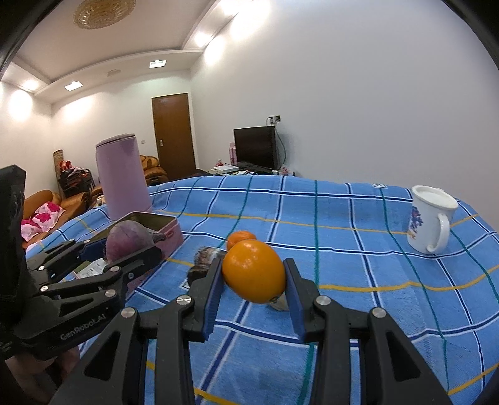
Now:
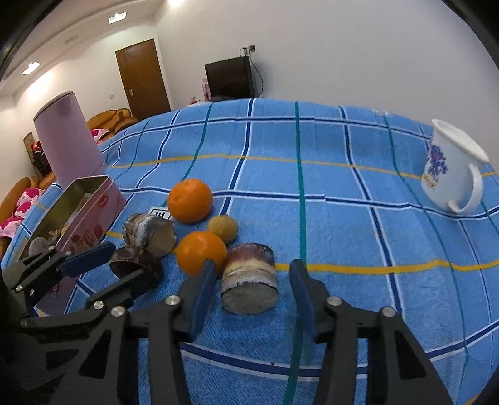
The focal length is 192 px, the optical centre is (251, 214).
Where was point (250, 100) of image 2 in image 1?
[282, 177]
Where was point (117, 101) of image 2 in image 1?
[147, 148]
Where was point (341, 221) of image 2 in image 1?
[342, 262]
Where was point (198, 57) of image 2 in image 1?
[227, 119]
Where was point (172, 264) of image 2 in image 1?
hidden
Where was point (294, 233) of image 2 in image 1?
[311, 269]
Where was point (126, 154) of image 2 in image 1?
[175, 203]
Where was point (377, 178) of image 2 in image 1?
[371, 236]
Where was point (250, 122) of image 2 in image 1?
[281, 195]
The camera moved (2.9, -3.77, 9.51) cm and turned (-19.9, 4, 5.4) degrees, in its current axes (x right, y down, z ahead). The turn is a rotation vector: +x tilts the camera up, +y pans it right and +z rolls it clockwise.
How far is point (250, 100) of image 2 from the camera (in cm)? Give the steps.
Same point in image 1: (282, 177)
Lens distortion: too large to triangulate
Depth by eye: about 29.4 cm
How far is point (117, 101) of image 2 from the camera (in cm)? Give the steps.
Same point in image 1: (147, 148)
Lens distortion: too large to triangulate
Depth by eye: about 277.4 cm
